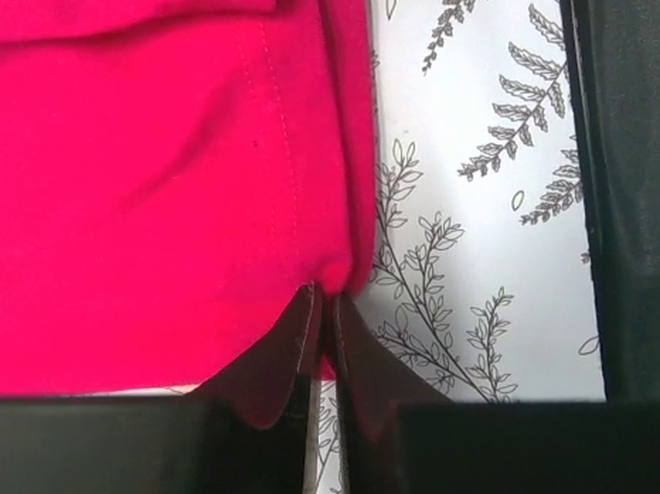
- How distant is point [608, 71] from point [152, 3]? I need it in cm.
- 11.5 cm.
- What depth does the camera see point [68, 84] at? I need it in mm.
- 151 mm.
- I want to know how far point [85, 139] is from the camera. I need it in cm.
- 15.3 cm.
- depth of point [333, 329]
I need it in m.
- 0.111 m.
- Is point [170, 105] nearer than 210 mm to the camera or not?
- Yes.
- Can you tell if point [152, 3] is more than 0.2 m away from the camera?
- No.
